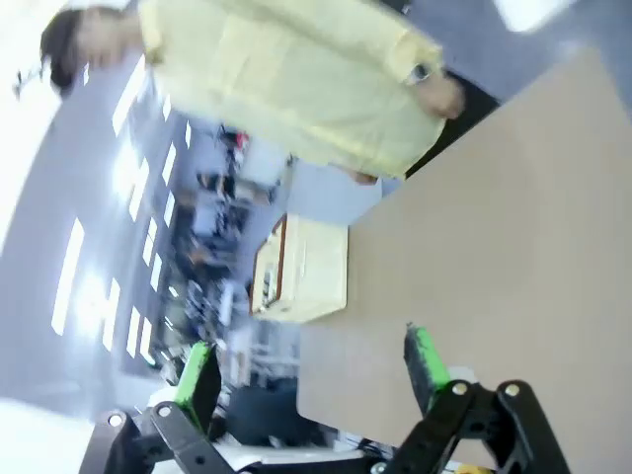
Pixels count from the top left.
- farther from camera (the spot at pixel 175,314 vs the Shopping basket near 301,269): spot at pixel 175,314
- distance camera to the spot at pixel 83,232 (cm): 295
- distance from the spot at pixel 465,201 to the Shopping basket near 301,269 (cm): 50
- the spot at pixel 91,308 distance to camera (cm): 331
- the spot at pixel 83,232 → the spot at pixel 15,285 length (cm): 121
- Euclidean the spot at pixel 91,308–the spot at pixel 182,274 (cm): 179
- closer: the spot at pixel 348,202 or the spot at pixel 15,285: spot at pixel 15,285
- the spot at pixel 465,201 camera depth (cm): 61
